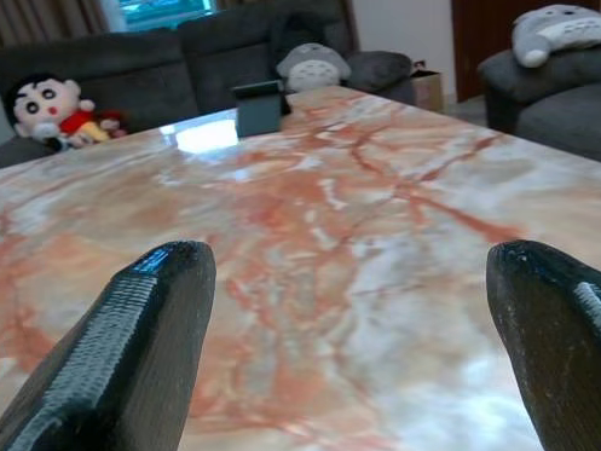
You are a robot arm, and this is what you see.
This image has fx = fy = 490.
(1) Quick one: depth of pixel <354, 426>? A rough figure will do.
Solution: roughly 8 inches
(2) What depth does the camera see pixel <323, 423> at? A rough figure will do.
Solution: roughly 8 inches
(3) How far is it from pixel <570, 281> over to pixel <354, 426>? A rough figure will do.
Solution: roughly 6 inches
